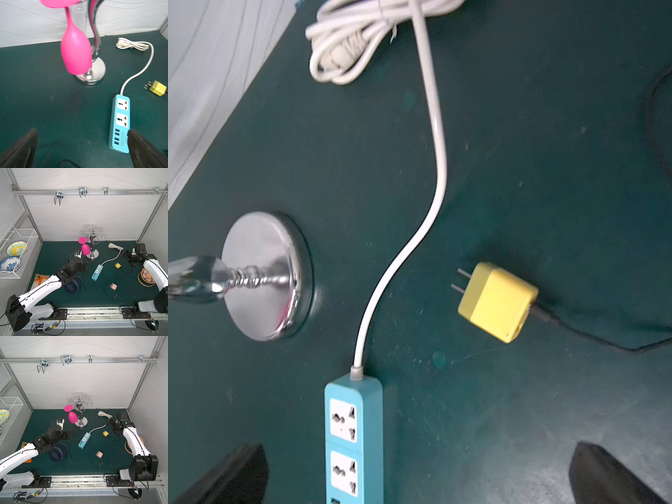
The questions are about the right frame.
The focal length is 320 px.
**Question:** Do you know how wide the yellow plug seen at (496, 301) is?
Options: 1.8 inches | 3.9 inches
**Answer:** 1.8 inches

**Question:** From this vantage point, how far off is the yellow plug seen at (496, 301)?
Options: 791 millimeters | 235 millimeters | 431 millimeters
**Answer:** 235 millimeters

